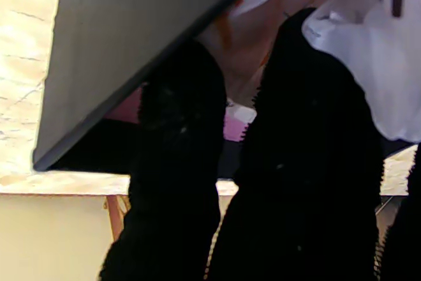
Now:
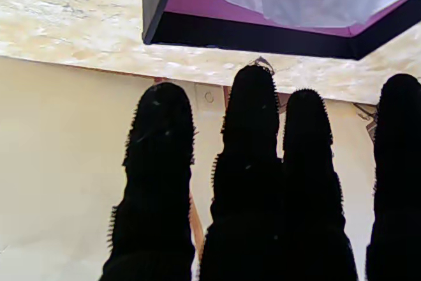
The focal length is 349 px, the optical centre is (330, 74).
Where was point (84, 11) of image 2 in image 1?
[4, 132]
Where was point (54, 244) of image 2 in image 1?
out of view
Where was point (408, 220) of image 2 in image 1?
on the gripper
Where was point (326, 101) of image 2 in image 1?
hidden
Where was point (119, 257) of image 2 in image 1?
on the gripper
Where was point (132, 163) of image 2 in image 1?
on the gripper
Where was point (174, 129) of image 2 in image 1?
on the gripper
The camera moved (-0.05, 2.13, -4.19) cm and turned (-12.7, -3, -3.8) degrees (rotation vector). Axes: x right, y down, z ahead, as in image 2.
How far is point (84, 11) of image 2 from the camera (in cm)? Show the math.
In image 1: (4, 132)
Lens distortion: too large to triangulate
Depth ≈ 25.4 cm
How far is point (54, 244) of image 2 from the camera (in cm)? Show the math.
In image 1: out of view, so can't triangulate
Depth ≈ 27.0 cm
